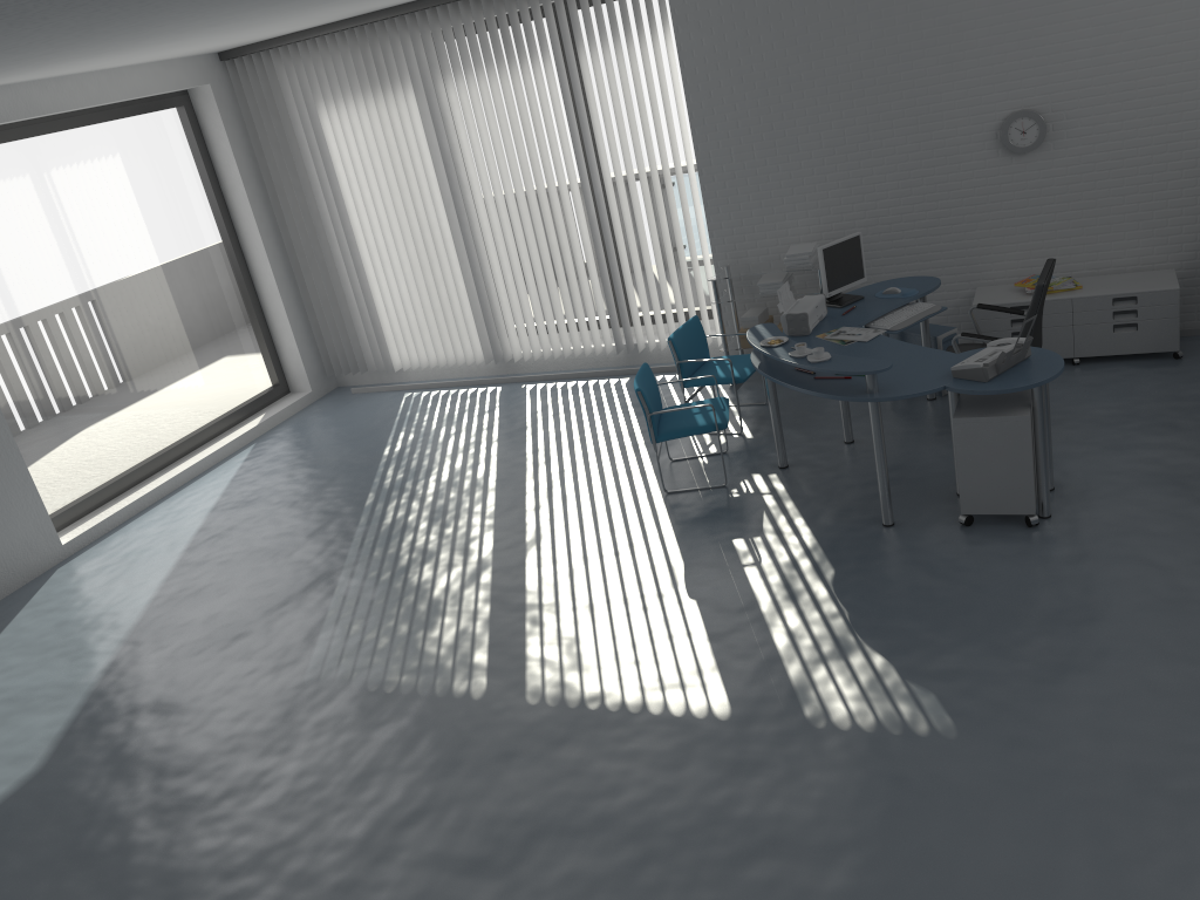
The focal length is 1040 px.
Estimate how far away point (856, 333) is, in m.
6.10
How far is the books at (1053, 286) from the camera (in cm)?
700.2
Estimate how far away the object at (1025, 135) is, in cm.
686.0
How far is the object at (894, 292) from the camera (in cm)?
669.4
